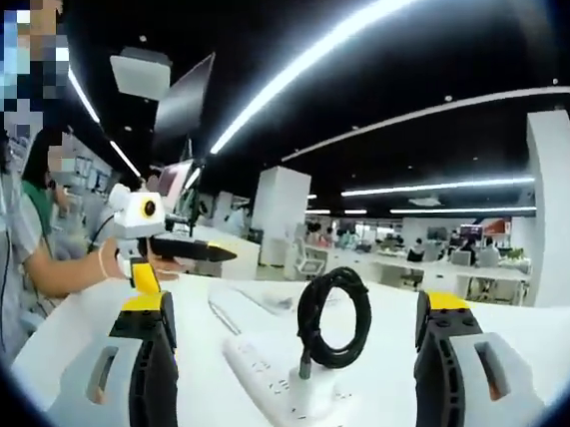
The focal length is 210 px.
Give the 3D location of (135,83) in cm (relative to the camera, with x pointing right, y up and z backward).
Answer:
(-218.4, 180.7, -199.9)

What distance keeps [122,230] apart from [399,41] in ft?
8.162

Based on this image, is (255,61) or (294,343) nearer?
(294,343)

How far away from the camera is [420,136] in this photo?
2.777 meters

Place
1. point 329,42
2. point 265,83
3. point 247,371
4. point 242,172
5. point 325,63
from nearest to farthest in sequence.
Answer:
1. point 247,371
2. point 329,42
3. point 325,63
4. point 265,83
5. point 242,172

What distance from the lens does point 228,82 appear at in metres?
2.582

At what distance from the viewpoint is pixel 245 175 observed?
5.712 metres

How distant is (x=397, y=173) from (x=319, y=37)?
3482 millimetres

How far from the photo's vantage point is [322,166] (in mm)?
4889

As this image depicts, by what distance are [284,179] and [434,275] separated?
12.713 ft

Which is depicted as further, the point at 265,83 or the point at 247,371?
the point at 265,83

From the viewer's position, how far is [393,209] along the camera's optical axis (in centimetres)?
488.8

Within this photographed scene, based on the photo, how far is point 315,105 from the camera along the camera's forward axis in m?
2.851

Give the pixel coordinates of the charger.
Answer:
(312,392)

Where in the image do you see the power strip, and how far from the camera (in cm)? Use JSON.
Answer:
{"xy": [276, 376], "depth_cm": 19.3}

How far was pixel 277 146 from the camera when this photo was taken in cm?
443.5

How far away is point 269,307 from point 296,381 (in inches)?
15.28

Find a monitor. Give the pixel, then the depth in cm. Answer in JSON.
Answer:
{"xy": [183, 95], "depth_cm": 80.3}

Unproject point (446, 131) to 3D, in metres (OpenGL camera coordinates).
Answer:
(2.517, 1.264, -2.386)

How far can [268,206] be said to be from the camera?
489.3 cm
